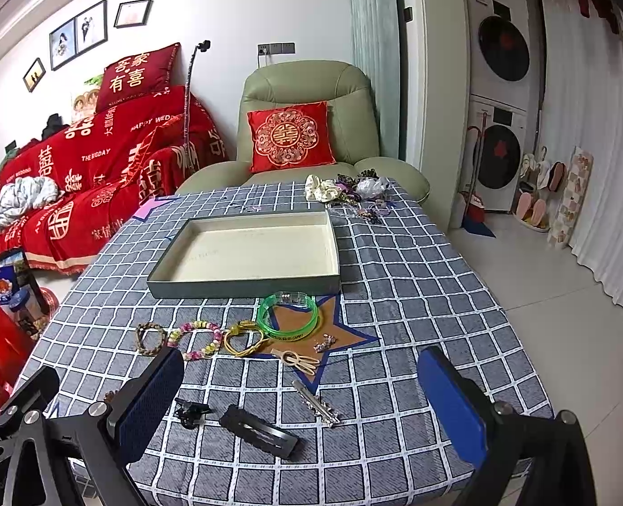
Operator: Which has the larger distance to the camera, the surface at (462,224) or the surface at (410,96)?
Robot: the surface at (462,224)
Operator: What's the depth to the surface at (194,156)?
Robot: approximately 1.34 m
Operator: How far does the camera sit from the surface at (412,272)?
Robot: approximately 0.42 m
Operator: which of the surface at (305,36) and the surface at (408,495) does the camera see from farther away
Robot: the surface at (305,36)
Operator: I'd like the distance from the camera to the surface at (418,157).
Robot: approximately 1.34 m
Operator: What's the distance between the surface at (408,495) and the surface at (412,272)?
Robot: approximately 0.32 m
